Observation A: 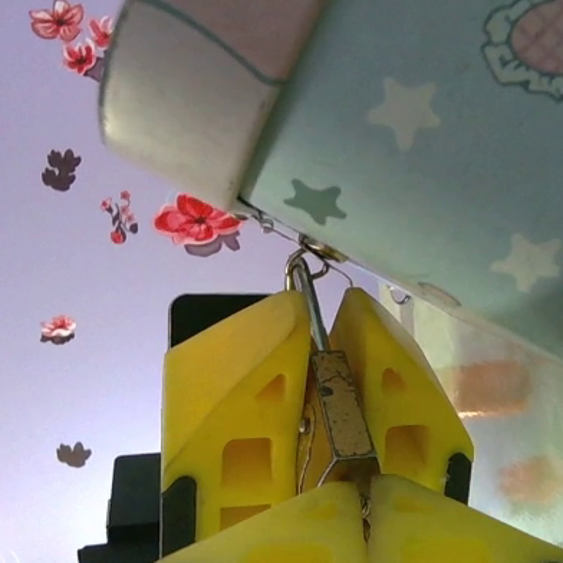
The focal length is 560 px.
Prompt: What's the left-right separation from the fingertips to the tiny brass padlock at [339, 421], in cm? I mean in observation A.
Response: 0.4 centimetres left, more or less.

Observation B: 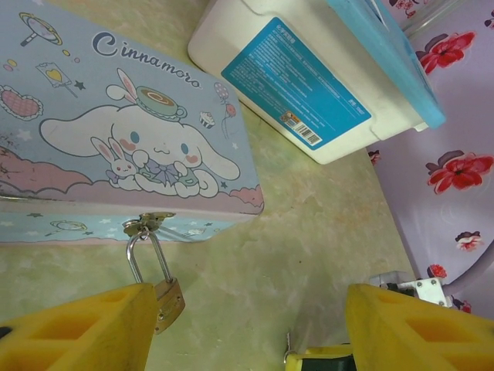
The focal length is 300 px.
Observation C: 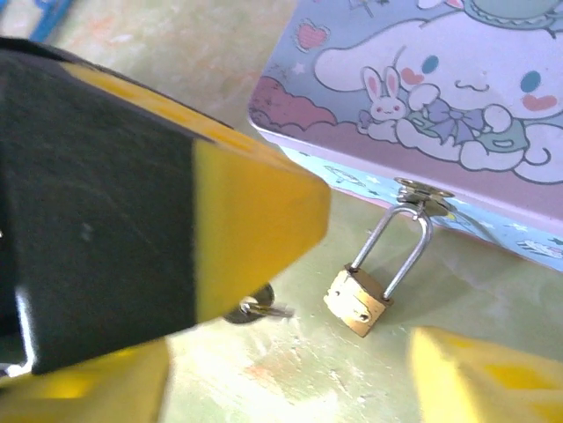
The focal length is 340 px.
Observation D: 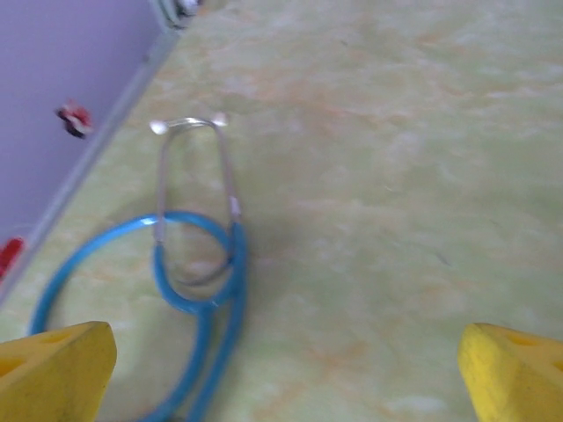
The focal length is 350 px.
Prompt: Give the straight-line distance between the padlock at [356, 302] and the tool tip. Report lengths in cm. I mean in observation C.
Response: approx 8.9 centimetres

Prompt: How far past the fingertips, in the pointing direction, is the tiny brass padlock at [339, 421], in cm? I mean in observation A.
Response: About 0.8 centimetres along the axis.

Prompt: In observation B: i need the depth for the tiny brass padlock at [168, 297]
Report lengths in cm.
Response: The camera is 21.0 centimetres from the tiny brass padlock at [168, 297].

